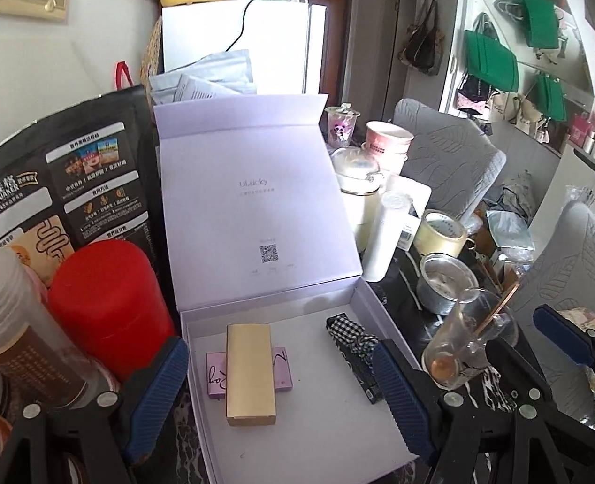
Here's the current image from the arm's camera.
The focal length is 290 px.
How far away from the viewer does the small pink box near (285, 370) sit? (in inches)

11 inches

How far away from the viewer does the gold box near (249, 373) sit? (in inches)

9 inches

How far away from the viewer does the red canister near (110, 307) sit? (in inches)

7 inches

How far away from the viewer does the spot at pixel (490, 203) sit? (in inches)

65 inches

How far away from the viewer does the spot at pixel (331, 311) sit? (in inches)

14 inches

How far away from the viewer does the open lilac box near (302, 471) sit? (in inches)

8 inches

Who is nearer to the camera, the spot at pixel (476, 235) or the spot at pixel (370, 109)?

the spot at pixel (476, 235)

